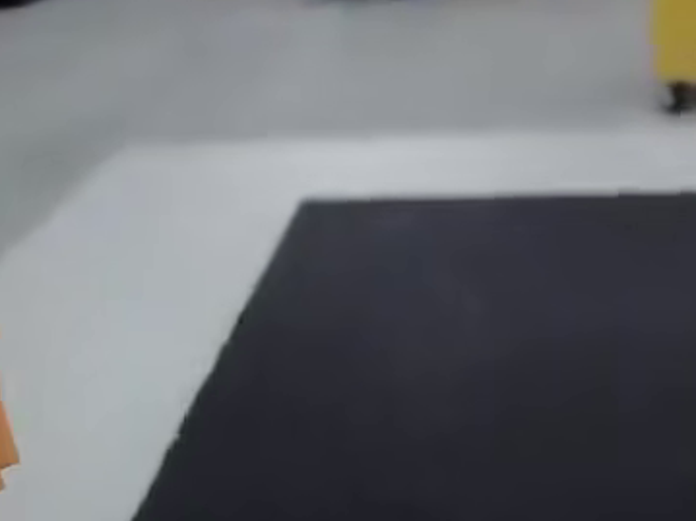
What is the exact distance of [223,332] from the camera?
2.285ft

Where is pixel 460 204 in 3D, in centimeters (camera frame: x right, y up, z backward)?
(9.3, 4.7, -89.0)

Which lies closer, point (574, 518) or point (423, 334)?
point (574, 518)

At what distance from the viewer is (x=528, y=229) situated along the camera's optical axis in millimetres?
827

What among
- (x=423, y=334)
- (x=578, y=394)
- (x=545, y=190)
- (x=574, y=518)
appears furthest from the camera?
(x=545, y=190)

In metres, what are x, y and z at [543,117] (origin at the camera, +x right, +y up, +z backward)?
(0.711, 0.521, -3.836)

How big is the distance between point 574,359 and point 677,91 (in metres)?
3.566

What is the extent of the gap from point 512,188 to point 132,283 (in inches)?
13.35

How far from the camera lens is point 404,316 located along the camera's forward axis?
69.7 cm

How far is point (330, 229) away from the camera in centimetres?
86.2

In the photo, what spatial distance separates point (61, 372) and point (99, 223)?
28.6 centimetres

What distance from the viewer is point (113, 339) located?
27.39 inches

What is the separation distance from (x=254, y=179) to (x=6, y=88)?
174.98 inches

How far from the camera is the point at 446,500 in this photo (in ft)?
1.636

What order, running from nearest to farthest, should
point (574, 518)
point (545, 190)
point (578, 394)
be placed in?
point (574, 518) < point (578, 394) < point (545, 190)

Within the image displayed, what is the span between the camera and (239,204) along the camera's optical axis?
937 millimetres

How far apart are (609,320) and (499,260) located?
0.418 feet

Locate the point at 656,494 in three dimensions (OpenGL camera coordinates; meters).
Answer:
(0.145, -0.114, -0.483)

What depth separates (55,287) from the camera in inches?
31.01

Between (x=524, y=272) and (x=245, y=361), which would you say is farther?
(x=524, y=272)

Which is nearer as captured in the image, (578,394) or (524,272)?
(578,394)

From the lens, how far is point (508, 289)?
0.722 meters

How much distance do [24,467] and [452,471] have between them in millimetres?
231
